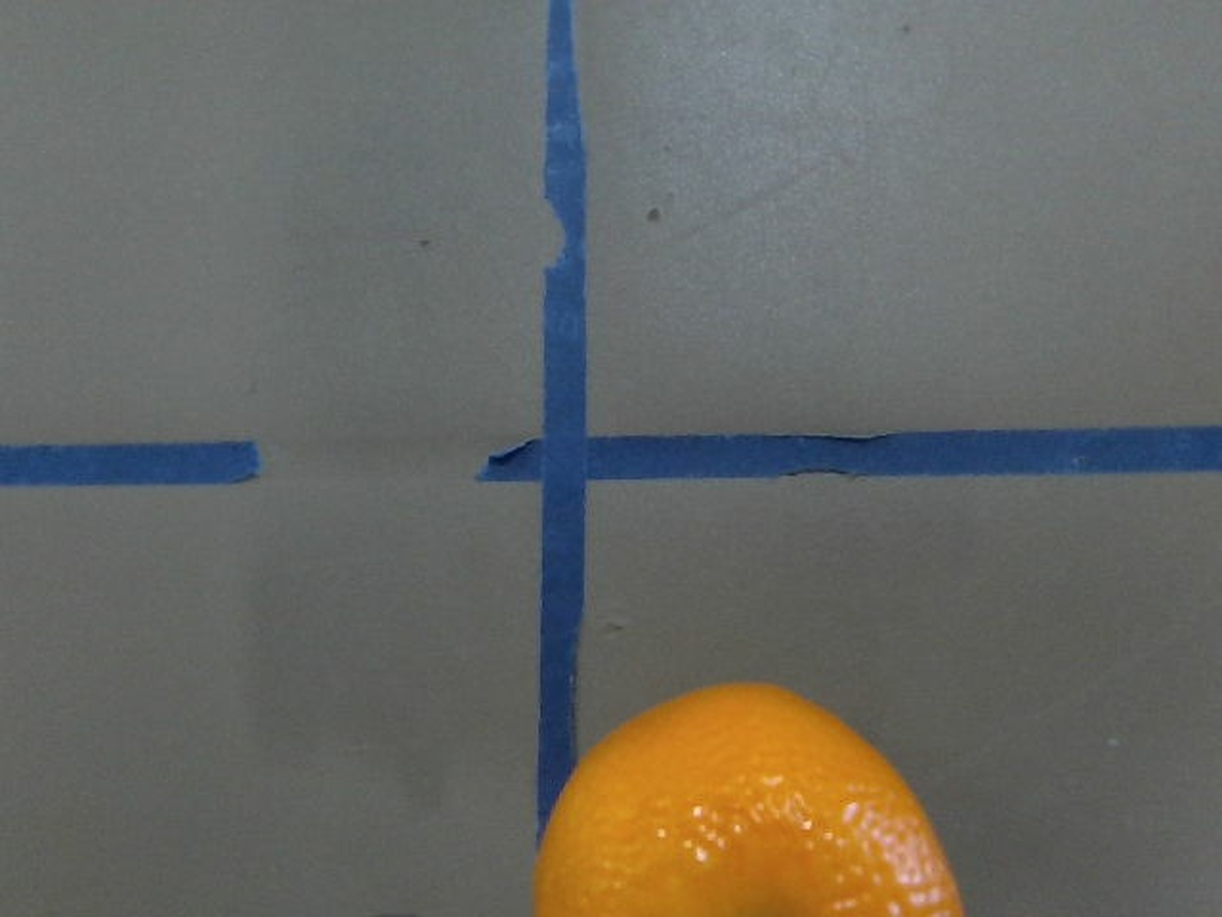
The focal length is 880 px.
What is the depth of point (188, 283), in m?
0.213
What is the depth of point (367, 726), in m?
0.198
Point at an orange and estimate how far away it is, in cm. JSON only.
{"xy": [646, 835], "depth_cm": 14.2}
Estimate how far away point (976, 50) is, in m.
0.205
